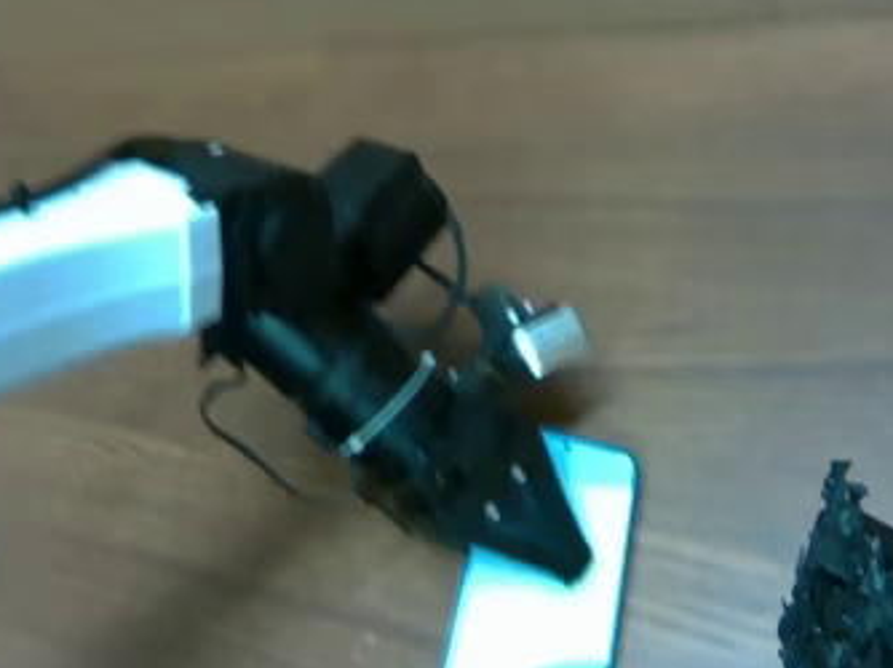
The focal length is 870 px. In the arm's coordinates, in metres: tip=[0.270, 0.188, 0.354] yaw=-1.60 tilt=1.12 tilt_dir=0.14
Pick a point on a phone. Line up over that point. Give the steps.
Phone: at (533, 645)
Where the gripper would land: below the image
Offset right in the image: about -0.056 m
Offset up in the image: about 0.068 m
Image right, in the arm's axes = (cos(yaw), sin(yaw)) = (cos(-1.60), sin(-1.60)) = (-0.029, -1.000)
Image up, in the arm's axes = (-sin(yaw), cos(yaw)) = (1.000, -0.029)
Move = offset right * image right + offset up * image up = -0.056 * (-0.029, -1.000) + 0.068 * (1.000, -0.029) = (0.070, 0.054) m
Goal = tip + move = (0.270, 0.188) + (0.070, 0.054) = (0.340, 0.242) m
Distance to move = sqrt(0.070^2 + 0.054^2) = 0.088 m
Lined up before the move (within 0.02 m)? 0.088 >= 0.02, so no
